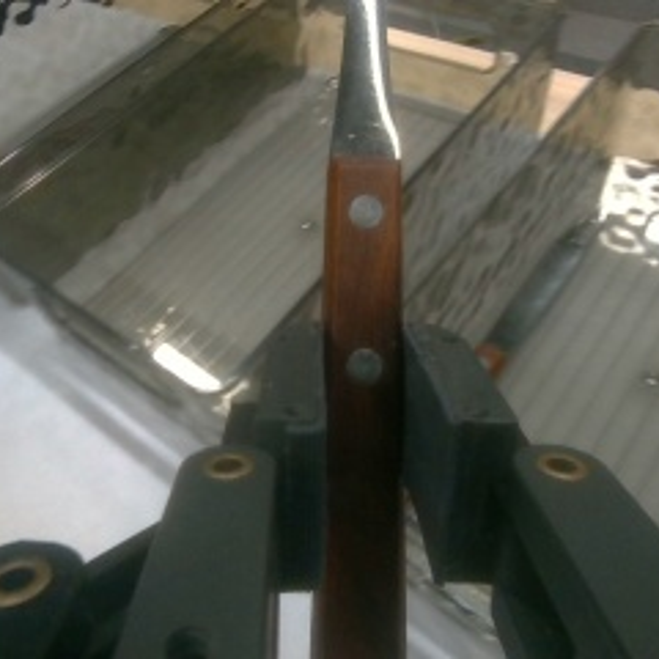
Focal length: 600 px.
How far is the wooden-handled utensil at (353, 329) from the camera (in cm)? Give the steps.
Actual size ≈ 1.1 cm
Endpoints: (325, 329), (399, 329)
Size in the image = 399 − 325 = 74 px
Depth = focal length × actual size ÷ size in the image = 600 × 1.1 ÷ 74 = 8.9 cm
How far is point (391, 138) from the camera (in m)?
0.092
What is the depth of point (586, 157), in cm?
29.2
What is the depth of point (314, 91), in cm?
40.2
